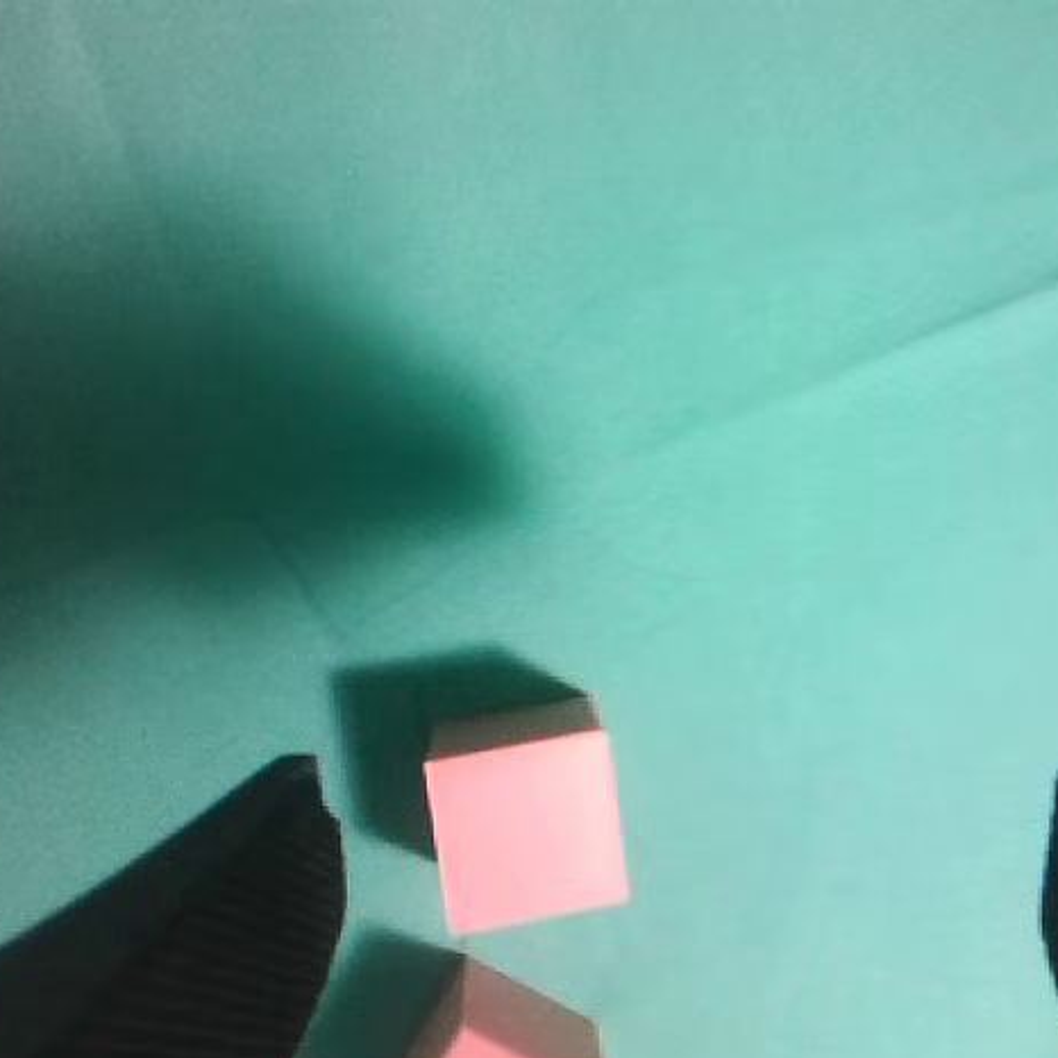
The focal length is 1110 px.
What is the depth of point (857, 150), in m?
0.216
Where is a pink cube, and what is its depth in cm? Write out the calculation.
Position in the image: (518, 782)
Endpoints: (505, 713), (546, 916)
Size in pixels = sqrt((546 - 505)^2 + (916 - 713)^2) = 207 px
Physical size ≈ 3.6 cm
Depth = focal length * physical size / size in pixels = 1110 * 3.6 / 207 = 19.3 cm
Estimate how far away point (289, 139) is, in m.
0.199
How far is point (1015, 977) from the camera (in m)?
0.234
